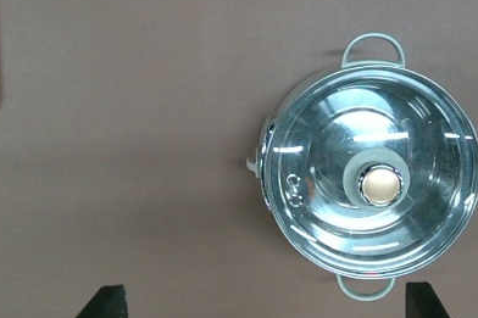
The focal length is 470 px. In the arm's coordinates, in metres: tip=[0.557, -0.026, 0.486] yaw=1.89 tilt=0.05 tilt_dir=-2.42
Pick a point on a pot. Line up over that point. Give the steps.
Pot: pixel (366, 163)
Where the gripper would land: (292, 145)
Error right in the image: about 0.078 m
Error up in the image: about -0.010 m
Image right, in the arm's axes = (cos(yaw), sin(yaw)) = (cos(1.89), sin(1.89)) = (-0.314, 0.949)
Image up, in the arm's axes = (-sin(yaw), cos(yaw)) = (-0.949, -0.314)
Move = error right * image right + error up * image up = 0.078 * (-0.314, 0.949) + (-0.010) * (-0.949, -0.314) = (-0.015, 0.077) m
New position = tip + move = (0.557, -0.026) + (-0.015, 0.077) = (0.542, 0.051) m
Distance to move = sqrt((-0.015)^2 + 0.077^2) = 0.078 m
Lined up before the move (within 0.02 m)? 0.078 >= 0.02, so no
